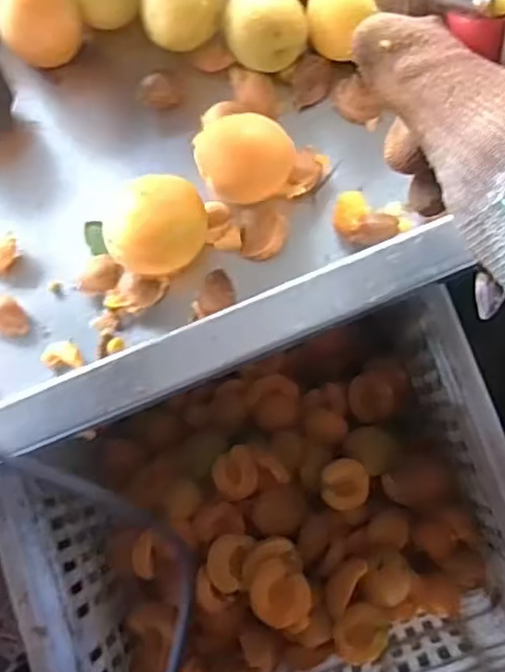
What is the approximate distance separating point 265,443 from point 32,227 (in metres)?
0.305

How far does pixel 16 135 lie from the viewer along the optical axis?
1.345ft

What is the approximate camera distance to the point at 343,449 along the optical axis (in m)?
0.621

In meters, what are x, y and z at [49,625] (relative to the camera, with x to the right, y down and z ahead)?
(-0.141, 0.203, 0.484)

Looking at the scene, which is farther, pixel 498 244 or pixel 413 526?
pixel 413 526

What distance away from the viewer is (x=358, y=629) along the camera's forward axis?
55.9 cm

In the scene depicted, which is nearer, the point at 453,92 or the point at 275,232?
the point at 453,92

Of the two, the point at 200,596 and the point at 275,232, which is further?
the point at 200,596

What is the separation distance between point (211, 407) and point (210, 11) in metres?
0.409

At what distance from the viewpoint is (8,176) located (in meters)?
0.415

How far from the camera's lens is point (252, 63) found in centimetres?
36.7

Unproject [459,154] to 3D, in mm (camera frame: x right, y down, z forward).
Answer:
(56, -49, 179)

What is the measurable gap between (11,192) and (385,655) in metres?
0.450

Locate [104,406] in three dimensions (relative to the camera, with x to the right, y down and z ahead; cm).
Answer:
(-6.8, 3.3, 31.5)

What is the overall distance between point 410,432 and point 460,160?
0.477m

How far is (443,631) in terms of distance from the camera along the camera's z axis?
0.561 m

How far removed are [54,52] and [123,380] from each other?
0.195 metres

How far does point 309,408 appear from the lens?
0.645m

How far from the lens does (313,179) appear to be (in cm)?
36.9

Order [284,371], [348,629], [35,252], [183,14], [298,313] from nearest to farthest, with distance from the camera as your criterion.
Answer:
[298,313], [183,14], [35,252], [348,629], [284,371]

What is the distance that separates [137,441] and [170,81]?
40.9 centimetres

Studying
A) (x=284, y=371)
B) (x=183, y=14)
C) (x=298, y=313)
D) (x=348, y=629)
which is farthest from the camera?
(x=284, y=371)

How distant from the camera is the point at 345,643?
21.93 inches
